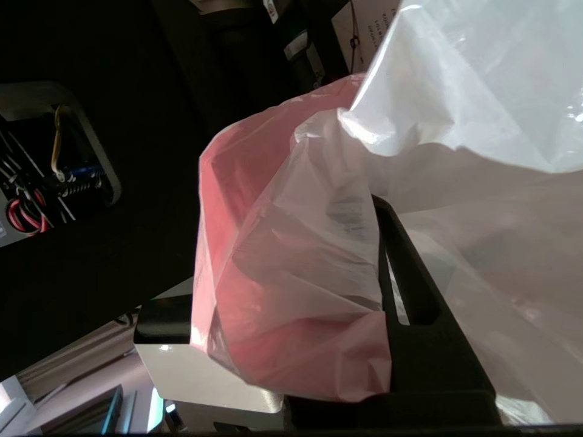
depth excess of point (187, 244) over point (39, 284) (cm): 5
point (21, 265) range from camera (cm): 19
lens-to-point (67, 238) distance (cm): 21
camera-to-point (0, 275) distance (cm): 19
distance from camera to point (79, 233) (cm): 21
